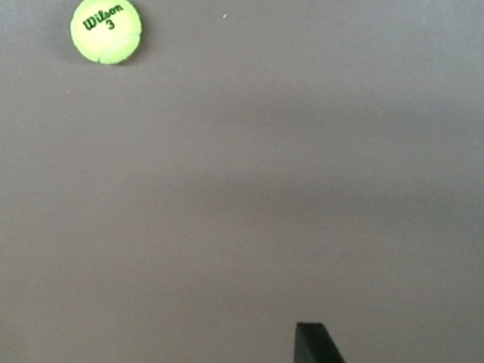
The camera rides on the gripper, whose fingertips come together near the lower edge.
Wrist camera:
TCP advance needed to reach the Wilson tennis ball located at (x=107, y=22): 38 cm
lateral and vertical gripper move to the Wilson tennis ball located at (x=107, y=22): Left 4 cm, up 14 cm
